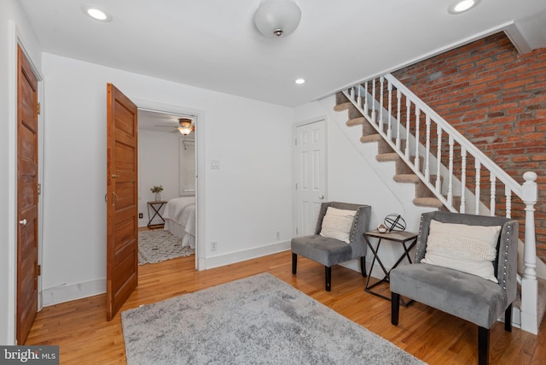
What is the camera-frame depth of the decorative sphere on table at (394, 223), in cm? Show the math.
Edges: (383, 223), (406, 223)
Real size across the view ~ 25.5 cm
Apparent size = 406 - 383 = 23 px
Focal length ~ 250 px
Depth = focal length * real size / apparent size = 250 * 25.5 / 23 = 277.2 cm
